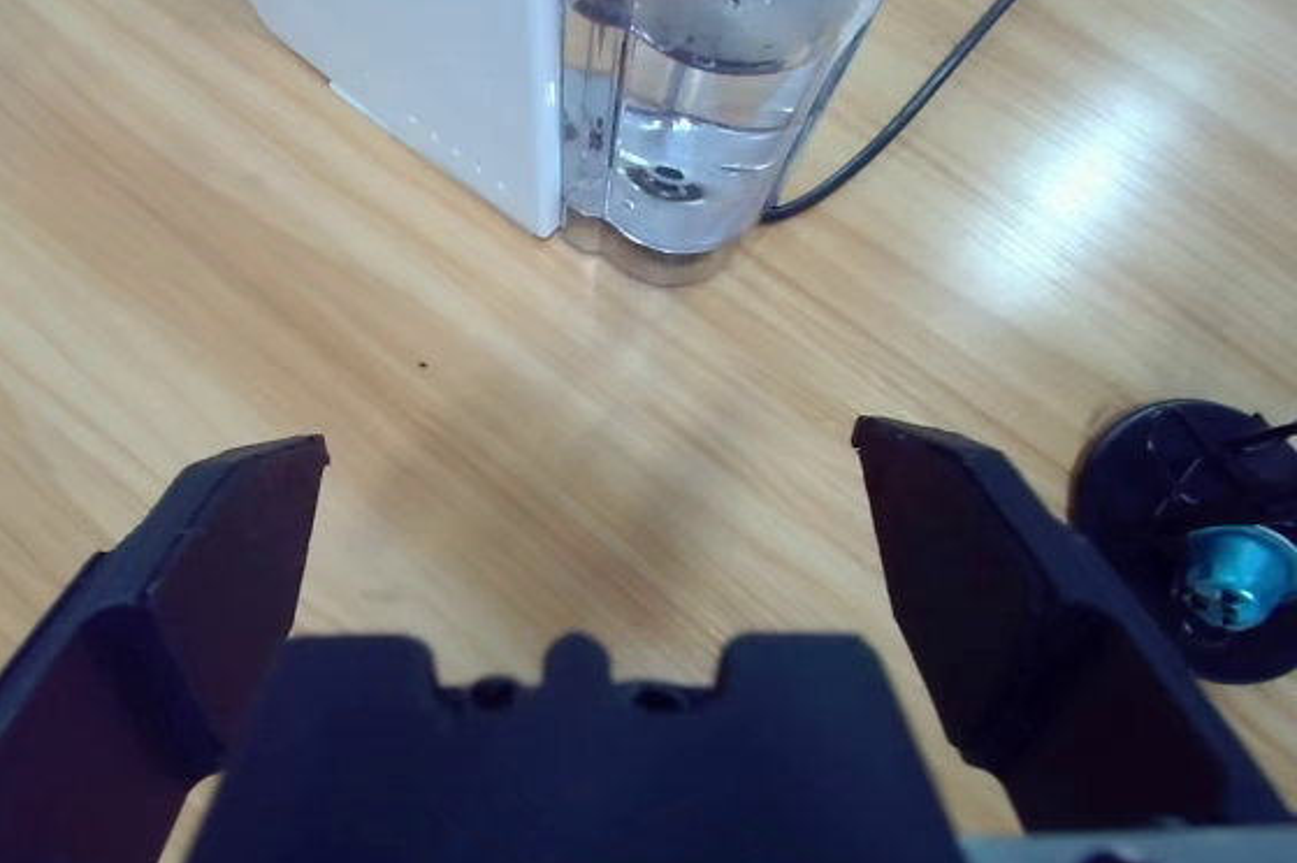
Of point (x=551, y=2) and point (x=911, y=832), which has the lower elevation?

point (x=551, y=2)

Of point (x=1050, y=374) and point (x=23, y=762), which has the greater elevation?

point (x=23, y=762)

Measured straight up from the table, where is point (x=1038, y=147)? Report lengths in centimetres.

0

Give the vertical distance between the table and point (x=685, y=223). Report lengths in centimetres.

4

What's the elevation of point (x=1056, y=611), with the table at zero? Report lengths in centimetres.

19

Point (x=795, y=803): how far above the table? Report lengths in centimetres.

21

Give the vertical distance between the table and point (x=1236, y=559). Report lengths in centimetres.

4

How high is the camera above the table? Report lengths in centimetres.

26

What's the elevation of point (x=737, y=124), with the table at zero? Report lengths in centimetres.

9

